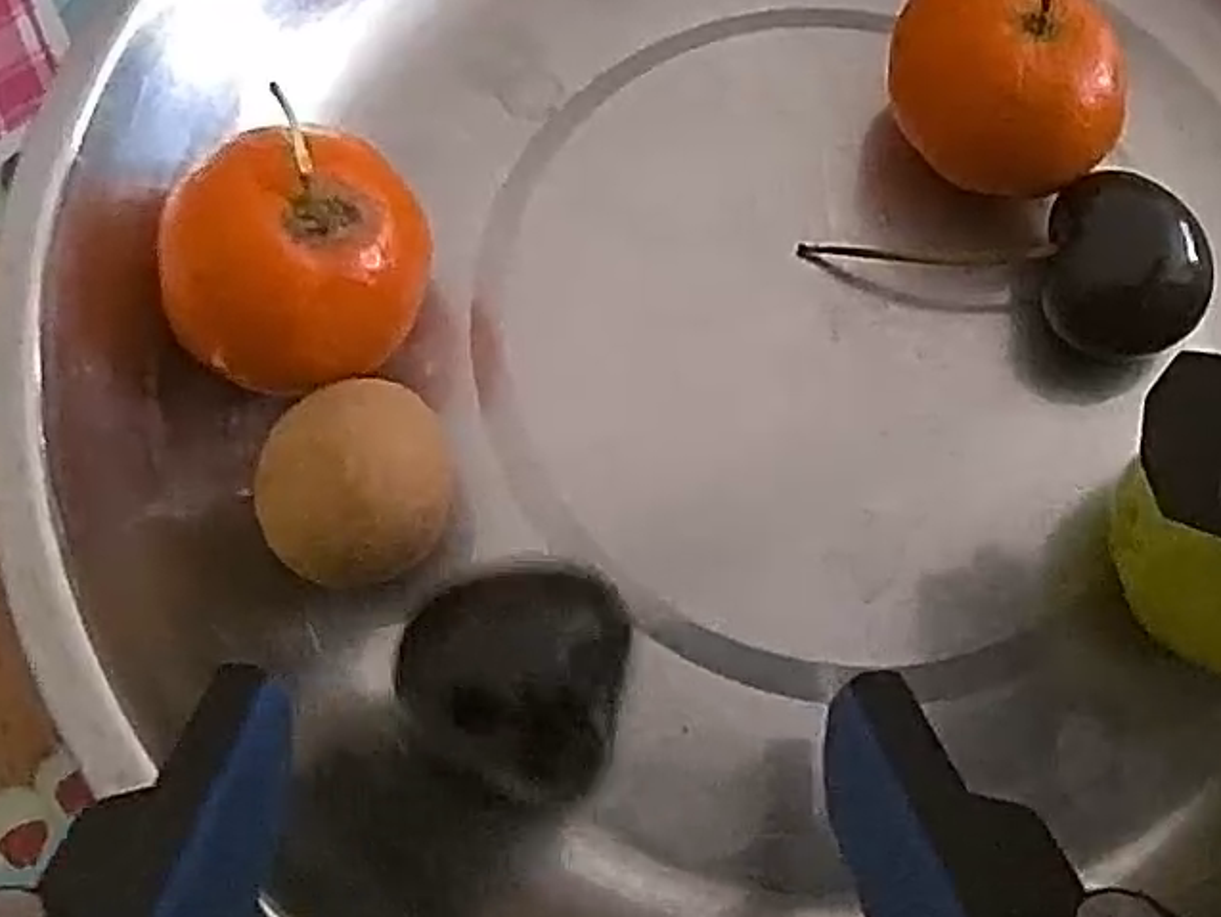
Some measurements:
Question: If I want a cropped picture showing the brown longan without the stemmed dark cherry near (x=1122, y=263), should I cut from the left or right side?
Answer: right

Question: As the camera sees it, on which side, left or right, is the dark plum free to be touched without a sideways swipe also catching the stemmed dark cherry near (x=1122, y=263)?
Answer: left

